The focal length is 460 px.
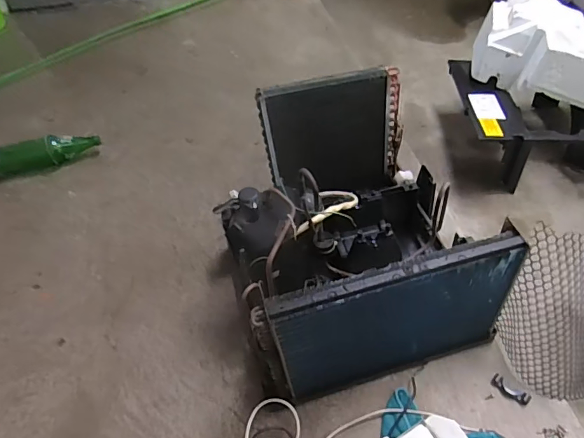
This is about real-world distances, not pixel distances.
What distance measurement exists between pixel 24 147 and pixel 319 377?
104.1 centimetres

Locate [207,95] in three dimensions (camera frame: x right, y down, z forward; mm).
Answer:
(-257, -384, 1543)

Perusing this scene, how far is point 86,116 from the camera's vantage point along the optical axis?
1543mm

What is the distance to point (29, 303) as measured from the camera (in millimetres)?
1046

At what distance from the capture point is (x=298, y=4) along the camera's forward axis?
2042 millimetres

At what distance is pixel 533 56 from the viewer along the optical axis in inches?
46.21

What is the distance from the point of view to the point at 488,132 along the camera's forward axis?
3.753 feet

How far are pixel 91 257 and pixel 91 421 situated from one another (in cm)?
40.4

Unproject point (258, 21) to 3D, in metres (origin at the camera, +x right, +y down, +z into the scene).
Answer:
(-0.117, -0.769, 1.919)

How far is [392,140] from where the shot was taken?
1.070 meters

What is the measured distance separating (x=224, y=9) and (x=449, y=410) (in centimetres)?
186.1

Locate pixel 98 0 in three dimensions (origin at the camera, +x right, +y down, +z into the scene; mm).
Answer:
(-827, -944, 2243)

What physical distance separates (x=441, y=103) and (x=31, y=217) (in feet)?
4.085

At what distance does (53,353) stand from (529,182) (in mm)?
1194

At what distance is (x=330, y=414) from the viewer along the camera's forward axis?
782 millimetres

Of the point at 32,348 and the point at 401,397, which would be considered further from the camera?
the point at 32,348

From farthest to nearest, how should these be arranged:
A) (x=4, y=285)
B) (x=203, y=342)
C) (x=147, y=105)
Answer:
(x=147, y=105)
(x=4, y=285)
(x=203, y=342)

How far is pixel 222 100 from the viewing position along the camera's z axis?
4.931 feet

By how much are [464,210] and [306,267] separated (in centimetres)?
55.6

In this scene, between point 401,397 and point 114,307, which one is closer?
point 401,397

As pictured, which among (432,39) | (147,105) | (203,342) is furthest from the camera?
(432,39)

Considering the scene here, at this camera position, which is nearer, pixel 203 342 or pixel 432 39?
pixel 203 342

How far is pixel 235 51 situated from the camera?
1.730m
